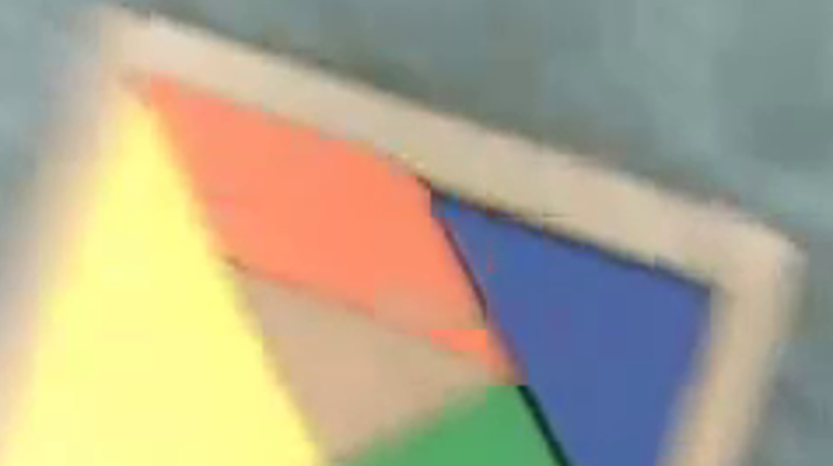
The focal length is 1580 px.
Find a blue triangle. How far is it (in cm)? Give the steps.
Pixel: (596, 327)
Opposite edges: (526, 381), (702, 288)
Apparent size = √((702 - 526)² + (381 - 288)²) = 199 px
Actual size ≈ 3.2 cm
Distance from the camera = focal length × actual size / apparent size = 1580 × 3.2 / 199 = 25.4 cm
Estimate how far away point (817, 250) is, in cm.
26.1
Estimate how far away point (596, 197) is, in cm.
25.4
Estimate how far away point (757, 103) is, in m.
0.26
